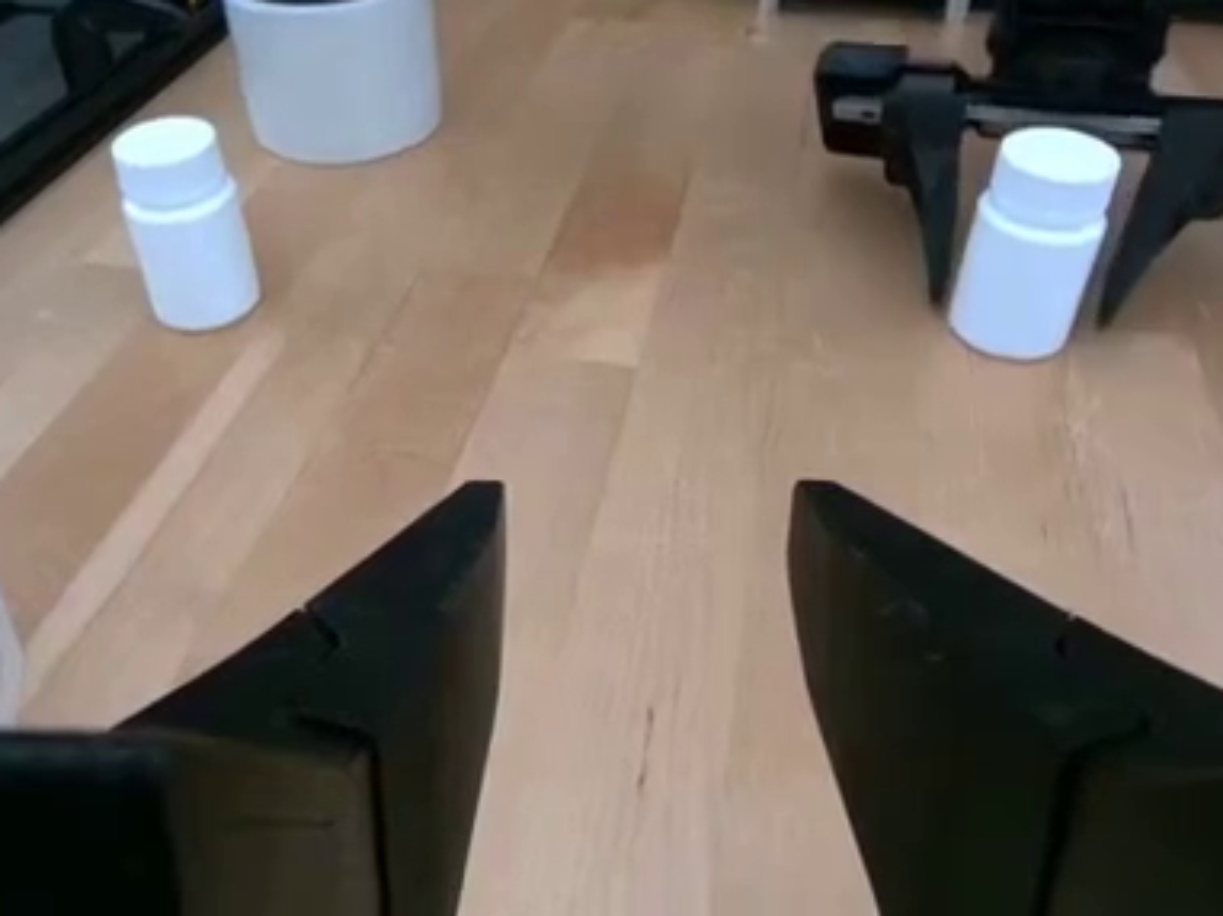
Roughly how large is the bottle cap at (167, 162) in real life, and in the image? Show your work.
Actual size ~ 3.4 cm
Endpoints: (119, 177), (217, 147)
Size in pixels = sqrt((217 - 119)**2 + (177 - 147)**2) = 102 px
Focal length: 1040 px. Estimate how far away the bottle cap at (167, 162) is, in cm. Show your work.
Distance from the camera = focal length * actual size / size in pixels = 1040 * 3.4 / 102 = 34.7 cm
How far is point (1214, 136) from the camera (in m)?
0.347
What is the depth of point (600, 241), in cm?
41.8
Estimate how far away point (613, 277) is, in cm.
39.7
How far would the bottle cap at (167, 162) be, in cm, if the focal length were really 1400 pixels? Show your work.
Distance from the camera = focal length * actual size / size in pixels = 1400 * 3.4 / 102 = 46.7 cm
